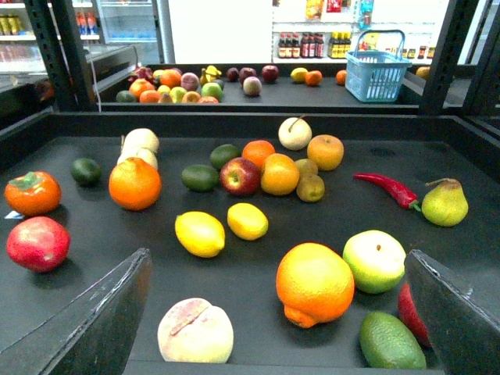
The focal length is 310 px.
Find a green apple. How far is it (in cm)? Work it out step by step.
Location: (375, 261)
Opposite edges: (363, 232), (389, 289)
Size in the image = sqrt((389 - 363)^2 + (289 - 232)^2) = 63 px
Actual size: about 8.6 cm
Depth = focal length * actual size / size in the image = 310 * 8.6 / 63 = 42.3 cm
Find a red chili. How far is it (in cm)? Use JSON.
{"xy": [386, 188], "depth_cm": 68.9}
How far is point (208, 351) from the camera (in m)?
0.310
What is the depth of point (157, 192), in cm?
62.3
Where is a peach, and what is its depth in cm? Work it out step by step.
Location: (195, 331)
Opposite edges: (158, 328), (233, 331)
Size in the image = sqrt((233 - 158)^2 + (331 - 328)^2) = 75 px
Actual size: about 8.0 cm
Depth = focal length * actual size / size in the image = 310 * 8.0 / 75 = 33.1 cm
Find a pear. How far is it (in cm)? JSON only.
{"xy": [444, 202], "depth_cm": 56.8}
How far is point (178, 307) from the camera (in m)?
0.344
